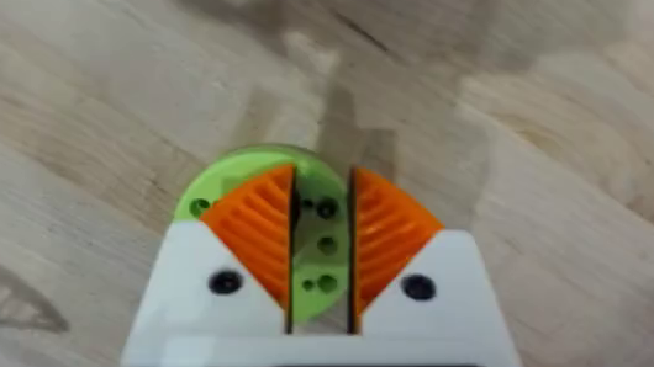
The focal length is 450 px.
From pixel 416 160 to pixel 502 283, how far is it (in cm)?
8.0

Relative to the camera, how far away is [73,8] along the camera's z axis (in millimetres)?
196

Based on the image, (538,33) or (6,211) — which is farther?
(6,211)

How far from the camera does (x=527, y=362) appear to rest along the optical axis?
0.816 ft

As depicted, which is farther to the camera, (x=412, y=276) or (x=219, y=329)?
(x=412, y=276)

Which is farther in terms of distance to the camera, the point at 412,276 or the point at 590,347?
the point at 590,347

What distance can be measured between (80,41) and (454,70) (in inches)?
6.72

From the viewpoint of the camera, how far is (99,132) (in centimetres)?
21.3

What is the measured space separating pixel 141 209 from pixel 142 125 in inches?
1.71

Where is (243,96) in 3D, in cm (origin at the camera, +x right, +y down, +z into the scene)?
(-3.9, -4.1, 20.8)

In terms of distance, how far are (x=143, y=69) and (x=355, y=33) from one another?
0.324ft

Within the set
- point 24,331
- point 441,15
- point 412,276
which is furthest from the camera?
point 24,331

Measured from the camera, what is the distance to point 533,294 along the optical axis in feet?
0.776

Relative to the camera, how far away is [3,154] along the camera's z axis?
217 millimetres

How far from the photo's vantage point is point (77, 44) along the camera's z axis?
0.660ft

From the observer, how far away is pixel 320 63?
0.203 m

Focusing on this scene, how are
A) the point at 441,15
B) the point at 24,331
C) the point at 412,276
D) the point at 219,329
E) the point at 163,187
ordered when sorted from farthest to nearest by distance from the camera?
the point at 24,331 > the point at 163,187 > the point at 441,15 > the point at 412,276 > the point at 219,329

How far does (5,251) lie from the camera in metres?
0.232

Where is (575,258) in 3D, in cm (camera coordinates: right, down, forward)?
(12.4, 3.7, 23.0)

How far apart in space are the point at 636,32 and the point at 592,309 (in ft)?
0.450

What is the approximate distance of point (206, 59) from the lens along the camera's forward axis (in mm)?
203

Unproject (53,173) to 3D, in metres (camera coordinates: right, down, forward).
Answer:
(-0.136, -0.005, 0.219)

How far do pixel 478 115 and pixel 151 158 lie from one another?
0.513ft
